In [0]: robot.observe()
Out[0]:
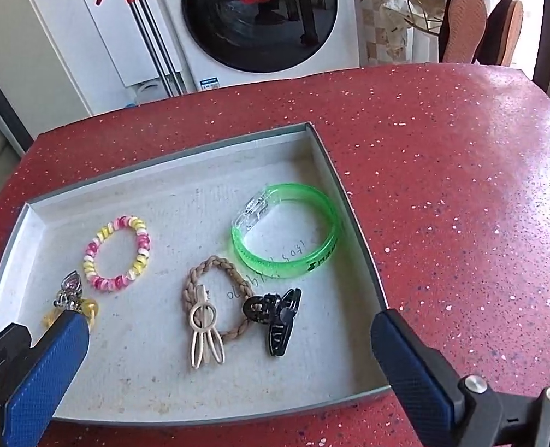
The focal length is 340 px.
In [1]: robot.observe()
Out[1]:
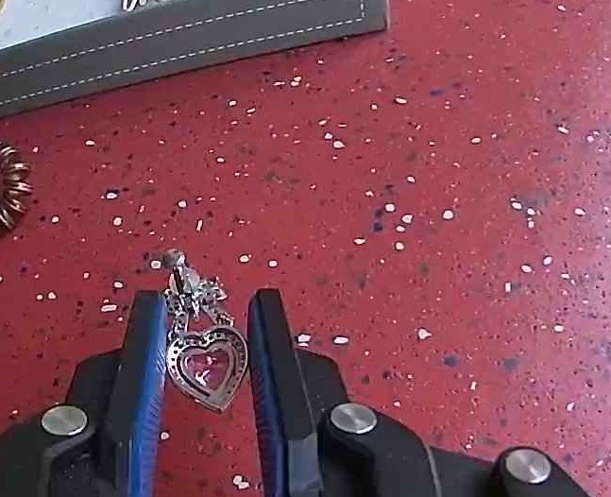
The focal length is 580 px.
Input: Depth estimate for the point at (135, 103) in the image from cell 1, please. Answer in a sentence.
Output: The camera is 218 millimeters from the point at (135, 103) in the image from cell 1.
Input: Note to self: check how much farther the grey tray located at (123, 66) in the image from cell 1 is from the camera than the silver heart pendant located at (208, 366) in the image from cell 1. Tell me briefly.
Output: 88 millimeters behind.
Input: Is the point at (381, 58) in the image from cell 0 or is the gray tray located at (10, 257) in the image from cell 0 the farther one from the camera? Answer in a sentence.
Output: The point at (381, 58) in the image from cell 0 is the farther one.
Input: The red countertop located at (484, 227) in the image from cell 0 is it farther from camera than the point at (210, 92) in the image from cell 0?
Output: No
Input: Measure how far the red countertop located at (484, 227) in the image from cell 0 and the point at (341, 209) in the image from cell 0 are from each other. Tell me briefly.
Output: 117 millimeters
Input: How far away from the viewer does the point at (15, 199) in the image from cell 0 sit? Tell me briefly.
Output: About 344 millimeters.
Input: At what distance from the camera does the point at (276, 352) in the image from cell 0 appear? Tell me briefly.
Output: Depth: 183 millimeters.
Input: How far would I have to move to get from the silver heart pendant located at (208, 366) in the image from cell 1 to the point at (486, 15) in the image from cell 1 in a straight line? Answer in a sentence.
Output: The distance is about 180 millimeters.
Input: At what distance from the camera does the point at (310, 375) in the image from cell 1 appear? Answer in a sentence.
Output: I'd say 91 millimeters.
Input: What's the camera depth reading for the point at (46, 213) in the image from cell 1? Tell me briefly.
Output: Somewhere near 196 millimeters.
